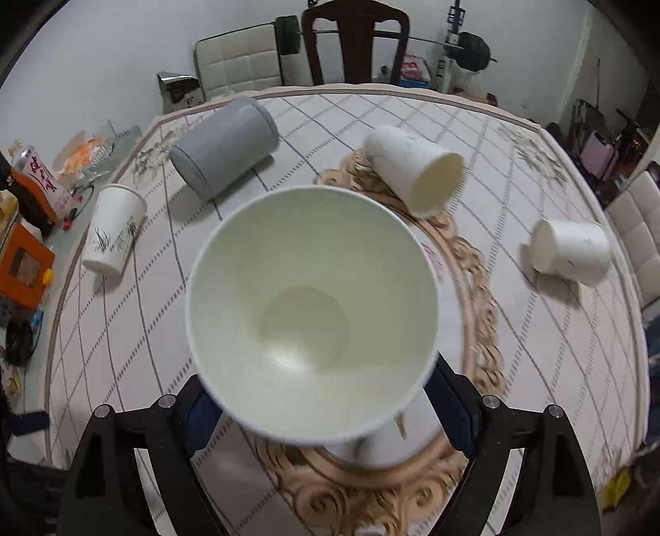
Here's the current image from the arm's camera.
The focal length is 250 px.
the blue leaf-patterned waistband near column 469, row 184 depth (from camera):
no blue leaf-patterned waistband in this image
